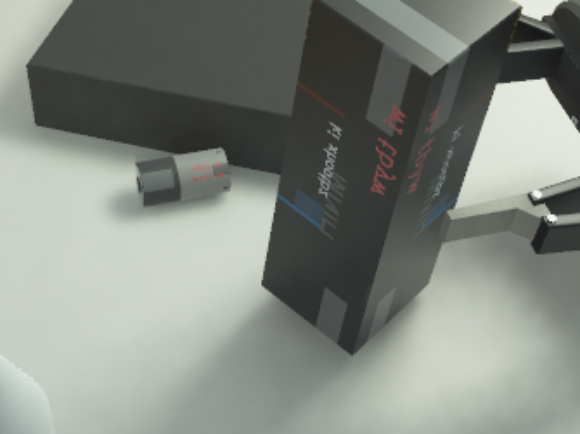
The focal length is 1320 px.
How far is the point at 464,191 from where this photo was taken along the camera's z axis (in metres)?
0.778

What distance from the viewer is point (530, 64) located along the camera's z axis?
0.683m

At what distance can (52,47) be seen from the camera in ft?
2.603

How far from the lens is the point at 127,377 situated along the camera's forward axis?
67.2 cm

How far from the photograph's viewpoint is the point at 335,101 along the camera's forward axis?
0.571 m

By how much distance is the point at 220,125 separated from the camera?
77.1 centimetres

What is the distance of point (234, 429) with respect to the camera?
649 mm
